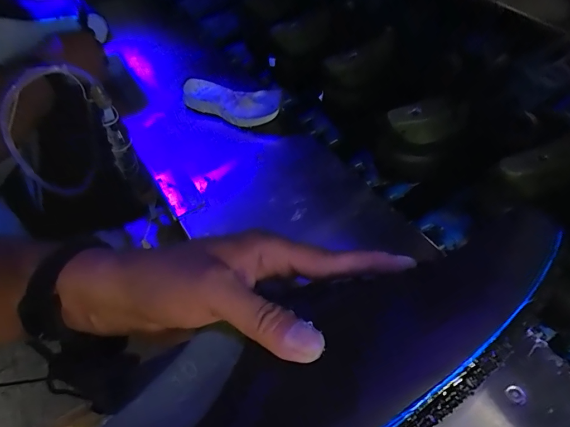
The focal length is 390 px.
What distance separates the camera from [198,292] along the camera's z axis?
0.198 metres

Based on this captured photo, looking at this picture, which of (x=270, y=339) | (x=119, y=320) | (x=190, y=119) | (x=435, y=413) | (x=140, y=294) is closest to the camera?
(x=435, y=413)

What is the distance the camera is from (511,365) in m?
0.379

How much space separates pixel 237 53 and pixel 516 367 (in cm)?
72.4

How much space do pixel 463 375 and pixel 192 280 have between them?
134mm

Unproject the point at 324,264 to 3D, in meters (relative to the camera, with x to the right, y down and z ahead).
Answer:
(0.023, 0.030, 0.230)

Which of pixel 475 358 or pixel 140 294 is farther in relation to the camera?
pixel 140 294

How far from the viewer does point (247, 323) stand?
195mm

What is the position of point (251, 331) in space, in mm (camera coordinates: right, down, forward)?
(-17, 60, 197)

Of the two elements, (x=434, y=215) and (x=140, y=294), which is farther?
(x=434, y=215)

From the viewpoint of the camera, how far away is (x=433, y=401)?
0.534 feet

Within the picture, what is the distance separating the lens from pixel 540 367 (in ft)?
1.240

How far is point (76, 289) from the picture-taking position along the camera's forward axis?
24.2 cm

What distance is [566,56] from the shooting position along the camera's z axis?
0.699 metres

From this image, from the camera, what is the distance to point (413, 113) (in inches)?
19.69

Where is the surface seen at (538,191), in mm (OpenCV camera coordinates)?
(279, -24, 427)

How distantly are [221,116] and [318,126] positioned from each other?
0.162 m

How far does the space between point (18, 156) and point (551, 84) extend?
85.7 centimetres

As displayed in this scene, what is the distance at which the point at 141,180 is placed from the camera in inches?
20.51

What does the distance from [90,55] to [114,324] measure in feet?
2.111

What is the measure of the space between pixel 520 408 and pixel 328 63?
48.4cm

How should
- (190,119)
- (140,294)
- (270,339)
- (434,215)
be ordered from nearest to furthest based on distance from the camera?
(270,339) < (140,294) < (434,215) < (190,119)

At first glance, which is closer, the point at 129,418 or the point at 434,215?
the point at 129,418
